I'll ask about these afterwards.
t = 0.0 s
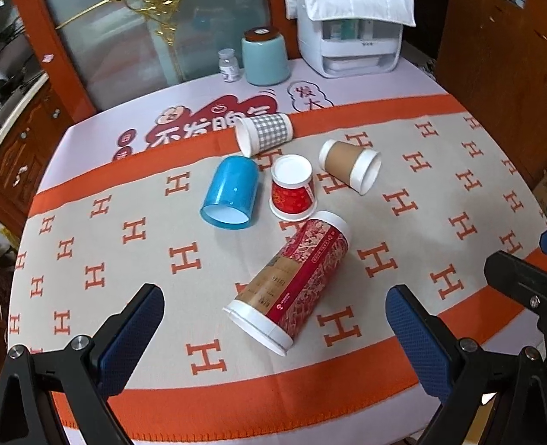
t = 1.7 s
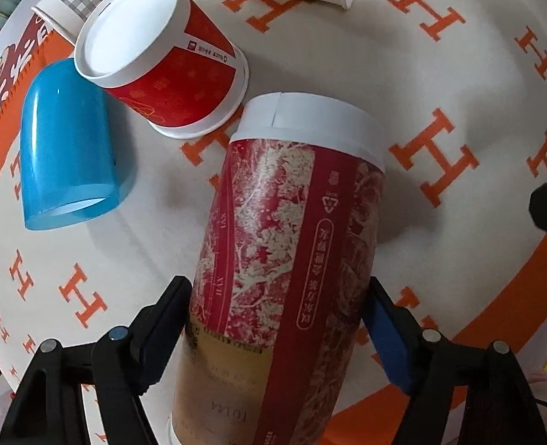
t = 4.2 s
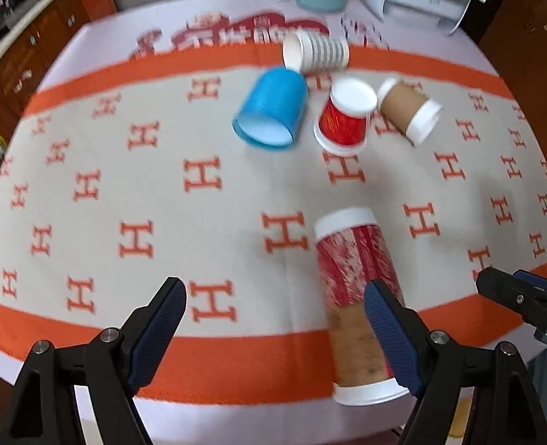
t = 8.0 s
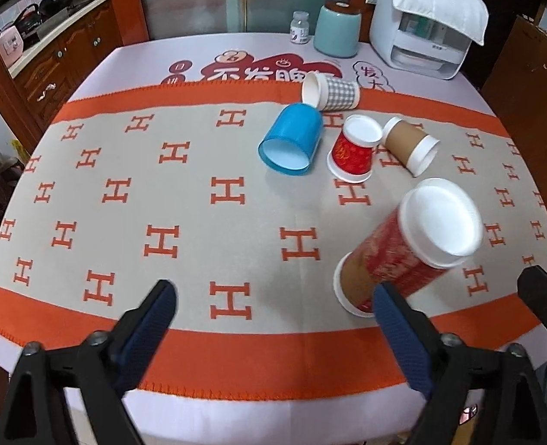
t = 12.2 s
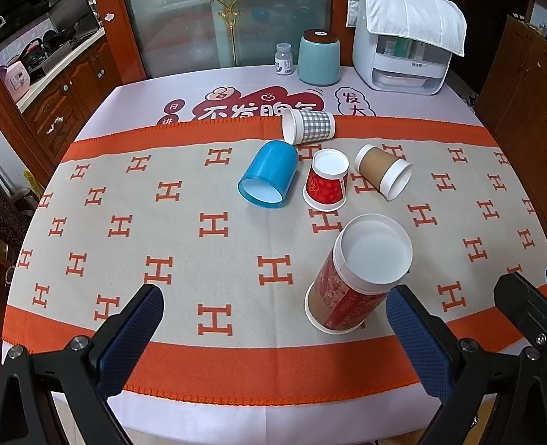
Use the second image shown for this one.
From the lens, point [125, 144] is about 15.7 cm away.
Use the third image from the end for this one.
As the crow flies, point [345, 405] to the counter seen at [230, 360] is 13.7 cm.
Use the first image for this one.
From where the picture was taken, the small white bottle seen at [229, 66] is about 61.0 cm away.
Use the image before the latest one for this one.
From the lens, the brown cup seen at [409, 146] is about 35.8 cm away.
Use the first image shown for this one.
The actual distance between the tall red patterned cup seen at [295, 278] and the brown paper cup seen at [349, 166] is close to 19.8 cm.
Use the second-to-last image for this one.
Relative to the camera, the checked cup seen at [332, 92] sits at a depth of 40.2 cm.
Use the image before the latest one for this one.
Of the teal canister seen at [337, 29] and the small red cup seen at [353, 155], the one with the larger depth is the teal canister.
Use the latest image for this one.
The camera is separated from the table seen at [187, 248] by 39.8 cm.
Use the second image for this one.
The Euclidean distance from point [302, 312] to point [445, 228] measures 11.5 cm.
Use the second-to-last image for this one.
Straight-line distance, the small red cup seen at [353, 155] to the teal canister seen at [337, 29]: 40.0 cm.
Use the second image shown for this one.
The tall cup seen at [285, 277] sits 8.0 cm from the camera.
